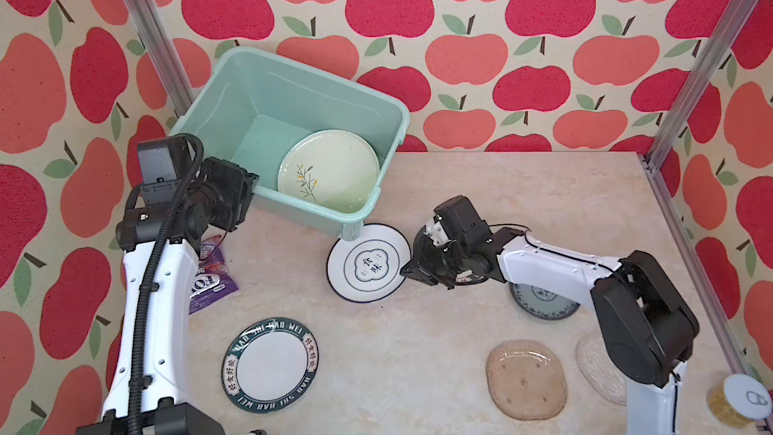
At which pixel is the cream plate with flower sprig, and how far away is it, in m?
(334, 169), 0.950 m
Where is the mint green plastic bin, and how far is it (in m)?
(252, 107), 0.957 m
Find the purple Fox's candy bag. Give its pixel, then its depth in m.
(213, 280), 0.966 m
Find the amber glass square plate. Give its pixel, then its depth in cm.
(525, 380), 86.8 cm
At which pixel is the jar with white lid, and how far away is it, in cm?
(739, 402), 78.9 cm
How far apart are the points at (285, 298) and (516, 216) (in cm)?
56.3
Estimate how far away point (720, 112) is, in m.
1.016
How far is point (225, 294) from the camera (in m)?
0.971
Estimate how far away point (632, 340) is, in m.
0.511
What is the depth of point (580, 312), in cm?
94.9
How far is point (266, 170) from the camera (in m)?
0.944
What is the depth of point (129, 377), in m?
0.414
